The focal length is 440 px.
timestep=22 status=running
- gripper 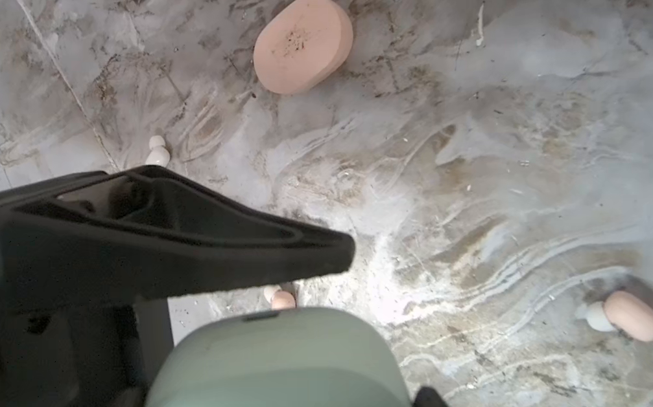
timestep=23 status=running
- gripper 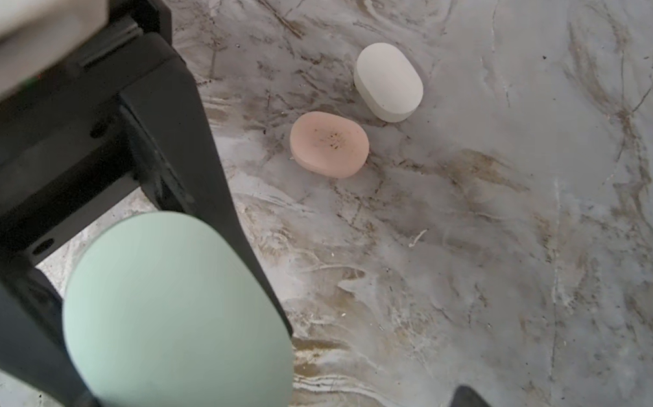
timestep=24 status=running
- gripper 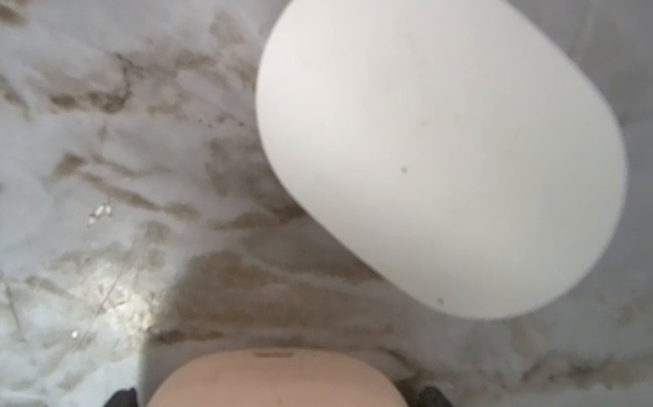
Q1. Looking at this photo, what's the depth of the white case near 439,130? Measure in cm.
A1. 6.5 cm

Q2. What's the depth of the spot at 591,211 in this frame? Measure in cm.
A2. 7.0 cm

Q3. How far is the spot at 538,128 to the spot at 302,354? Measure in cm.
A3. 6.0 cm

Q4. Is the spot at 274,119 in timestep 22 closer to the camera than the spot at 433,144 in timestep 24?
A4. nope

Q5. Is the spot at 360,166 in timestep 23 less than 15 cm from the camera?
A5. nope

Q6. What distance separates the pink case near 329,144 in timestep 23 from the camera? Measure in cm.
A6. 31.9 cm

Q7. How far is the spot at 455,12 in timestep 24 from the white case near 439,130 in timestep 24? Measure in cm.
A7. 1.6 cm

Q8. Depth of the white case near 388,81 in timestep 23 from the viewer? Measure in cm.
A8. 33.5 cm

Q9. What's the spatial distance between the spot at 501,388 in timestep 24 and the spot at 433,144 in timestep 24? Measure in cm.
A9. 6.5 cm

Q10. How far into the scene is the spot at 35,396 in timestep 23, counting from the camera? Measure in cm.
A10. 29.4 cm

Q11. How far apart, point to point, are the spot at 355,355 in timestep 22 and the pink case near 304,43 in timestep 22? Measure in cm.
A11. 18.2 cm

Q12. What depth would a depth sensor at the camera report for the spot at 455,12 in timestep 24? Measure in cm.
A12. 6.2 cm

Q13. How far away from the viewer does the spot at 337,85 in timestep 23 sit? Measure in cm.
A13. 35.7 cm

